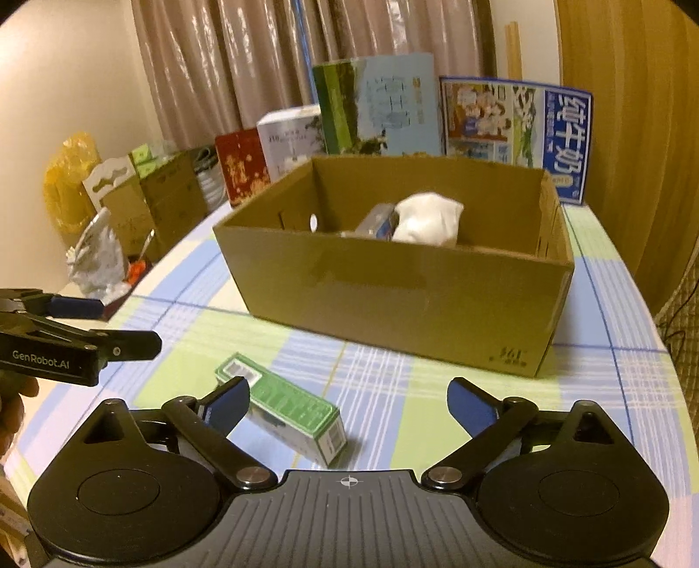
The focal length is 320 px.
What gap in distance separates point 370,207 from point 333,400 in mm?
295

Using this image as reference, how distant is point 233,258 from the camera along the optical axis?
1.115ft

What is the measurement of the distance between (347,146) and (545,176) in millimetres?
353

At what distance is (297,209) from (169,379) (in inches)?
11.17

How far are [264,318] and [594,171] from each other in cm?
72.6

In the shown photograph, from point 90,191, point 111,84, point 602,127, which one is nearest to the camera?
point 602,127

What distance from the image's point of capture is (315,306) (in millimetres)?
331

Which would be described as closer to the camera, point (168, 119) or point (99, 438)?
point (99, 438)

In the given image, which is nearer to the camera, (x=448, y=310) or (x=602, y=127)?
(x=448, y=310)

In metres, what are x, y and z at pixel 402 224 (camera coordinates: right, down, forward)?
(0.070, -0.099, 0.413)

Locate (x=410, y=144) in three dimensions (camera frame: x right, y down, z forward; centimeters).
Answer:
(10.8, -27.4, 51.9)

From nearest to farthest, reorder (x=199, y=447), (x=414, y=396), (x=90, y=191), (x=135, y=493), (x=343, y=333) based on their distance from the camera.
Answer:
(x=135, y=493)
(x=199, y=447)
(x=414, y=396)
(x=343, y=333)
(x=90, y=191)

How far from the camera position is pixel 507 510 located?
4.3cm

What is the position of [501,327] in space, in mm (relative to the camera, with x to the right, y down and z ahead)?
(125, 21, 247)

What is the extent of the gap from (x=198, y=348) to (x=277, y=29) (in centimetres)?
149.6

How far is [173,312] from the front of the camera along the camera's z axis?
1.443 feet

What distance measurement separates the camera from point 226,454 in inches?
2.46

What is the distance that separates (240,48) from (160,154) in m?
0.653

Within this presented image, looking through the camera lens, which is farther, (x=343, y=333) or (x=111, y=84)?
(x=111, y=84)

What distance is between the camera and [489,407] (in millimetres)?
90

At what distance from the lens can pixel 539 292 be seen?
0.210 m

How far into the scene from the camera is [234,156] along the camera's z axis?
0.613m

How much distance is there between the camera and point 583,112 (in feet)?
1.260
